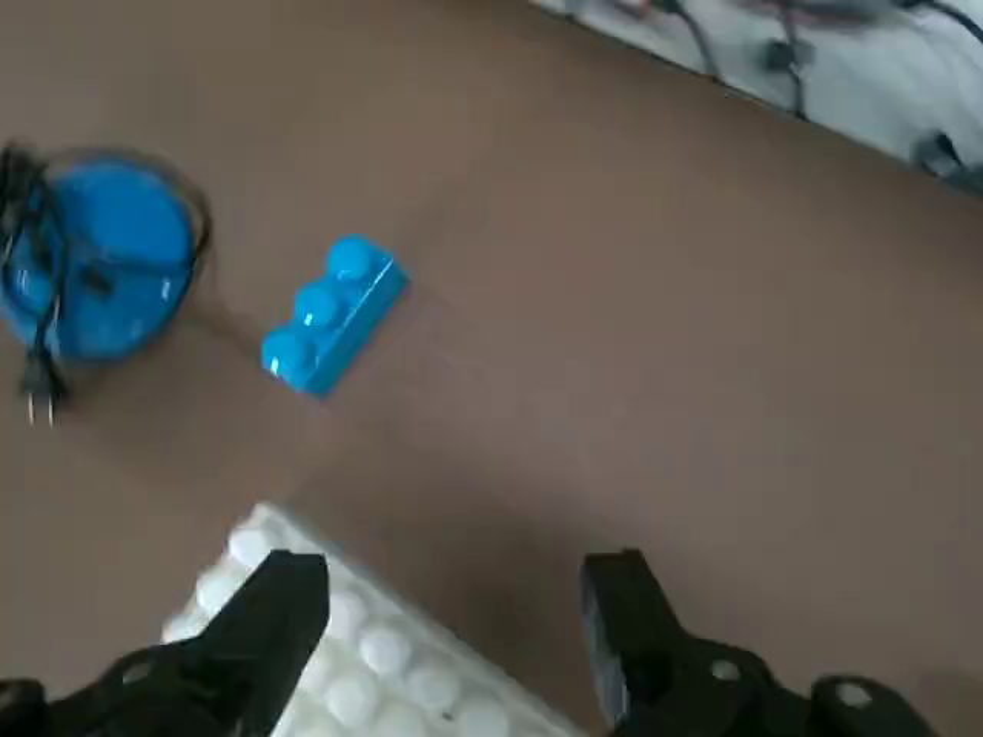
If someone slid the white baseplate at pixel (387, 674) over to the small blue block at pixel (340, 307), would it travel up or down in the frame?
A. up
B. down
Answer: A. up
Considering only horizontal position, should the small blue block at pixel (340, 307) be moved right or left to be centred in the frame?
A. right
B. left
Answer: A. right
